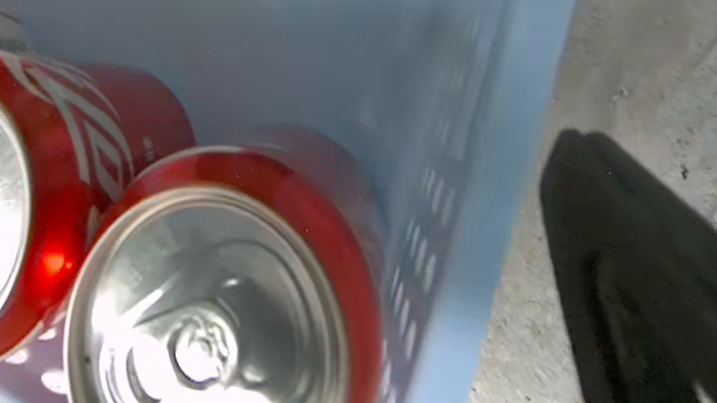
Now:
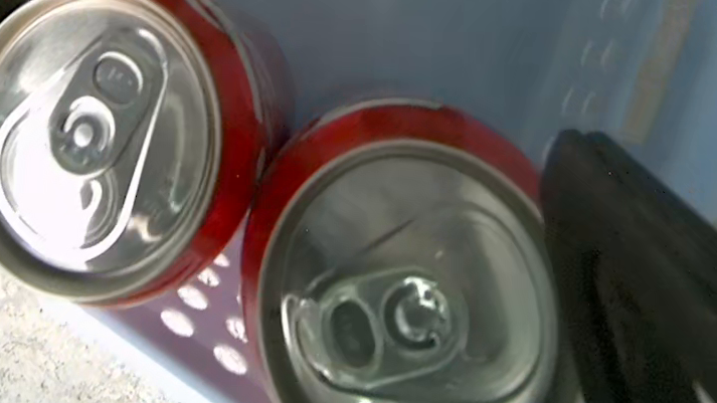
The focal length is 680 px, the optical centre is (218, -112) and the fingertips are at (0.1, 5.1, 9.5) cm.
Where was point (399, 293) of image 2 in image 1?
[183, 331]
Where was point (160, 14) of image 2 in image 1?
out of view
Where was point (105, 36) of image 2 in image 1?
out of view
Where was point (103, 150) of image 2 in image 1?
out of view
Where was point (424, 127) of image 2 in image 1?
[215, 173]
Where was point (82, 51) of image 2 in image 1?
out of view
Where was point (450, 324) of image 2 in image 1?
[228, 354]
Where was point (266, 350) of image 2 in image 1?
[79, 395]
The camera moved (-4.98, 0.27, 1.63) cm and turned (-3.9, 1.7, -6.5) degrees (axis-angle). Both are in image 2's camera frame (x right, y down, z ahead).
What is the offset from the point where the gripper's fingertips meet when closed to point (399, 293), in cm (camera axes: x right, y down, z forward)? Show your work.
Match in image 1: (183, 331)
Lens distortion: small
Corrected for the turn = (183, 331) rotated by (3.9, -1.7, 6.5) degrees = (119, 261)
Parallax in x = 119 - 399 = -280 px
Pixels from centre = 119 - 218 = -99 px
Depth = (focal length * move right - pixels from centre * move ahead) / parallax = (680 * (-4.98) - (-99) * 1.63) / (-280) = (-3386.4 - (-161.37)) / (-280) = -3225.03 / (-280) = 11.5 cm
Right of the camera ~ 3.1 cm
Down from the camera ~ 6.4 cm
Offset = (right, down, depth) - fingertips = (3.1, 6.4, 11.5) - (0.1, 5.1, 9.5) = (3.0, 1.3, 2.0) cm
Would the fingertips close on that exact spot? no
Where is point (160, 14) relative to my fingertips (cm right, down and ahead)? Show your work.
Match in image 1: out of view, so can't triangulate
Depth by eye ~ 13.9 cm
Right of the camera ~ -1.2 cm
Down from the camera ~ 2.4 cm
Offset = (right, down, depth) - fingertips = (-1.2, 2.4, 13.9) - (0.1, 5.1, 9.5) = (-1.3, -2.7, 4.4) cm
Would the fingertips close on that exact spot? no
